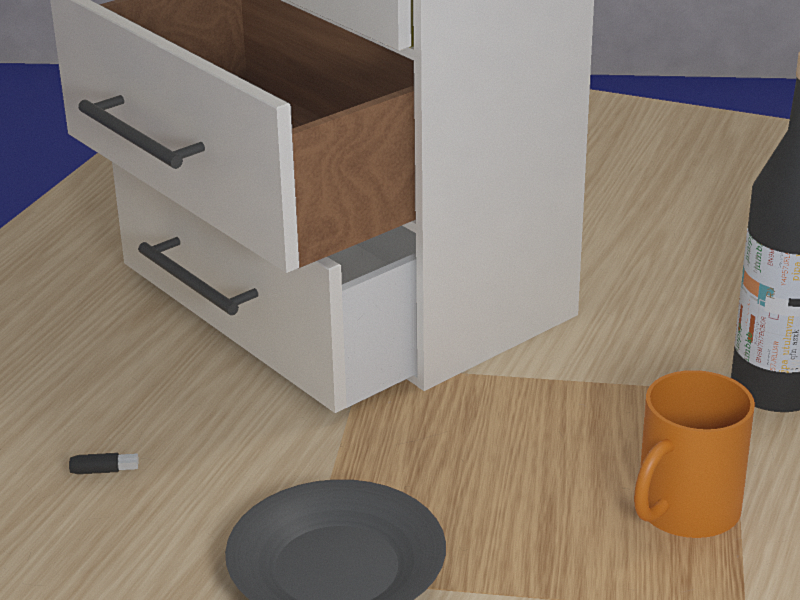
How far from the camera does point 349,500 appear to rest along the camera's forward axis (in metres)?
1.213

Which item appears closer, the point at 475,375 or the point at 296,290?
the point at 296,290

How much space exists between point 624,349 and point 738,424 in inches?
10.71

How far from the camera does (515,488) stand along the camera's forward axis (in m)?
1.244

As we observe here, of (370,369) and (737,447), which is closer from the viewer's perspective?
(737,447)

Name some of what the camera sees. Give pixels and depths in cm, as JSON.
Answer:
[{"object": "plate", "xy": [336, 544], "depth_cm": 118.4}, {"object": "plug", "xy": [102, 463], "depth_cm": 126.3}]

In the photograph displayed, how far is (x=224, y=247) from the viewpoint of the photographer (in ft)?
4.475

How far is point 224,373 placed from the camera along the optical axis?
138.9 centimetres

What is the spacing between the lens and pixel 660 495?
1185 millimetres

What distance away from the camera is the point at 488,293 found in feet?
4.473

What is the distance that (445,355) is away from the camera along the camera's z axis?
1.359m

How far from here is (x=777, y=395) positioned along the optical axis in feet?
4.328

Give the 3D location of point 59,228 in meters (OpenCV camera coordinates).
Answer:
(-0.343, -0.072, 1.616)

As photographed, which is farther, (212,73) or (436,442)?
(436,442)

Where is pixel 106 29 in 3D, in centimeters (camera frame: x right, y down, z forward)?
(-23.9, -22.0, 130.6)

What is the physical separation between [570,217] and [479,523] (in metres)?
0.317

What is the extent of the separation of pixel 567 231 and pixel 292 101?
285 millimetres

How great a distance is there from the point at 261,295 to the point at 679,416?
0.362 m
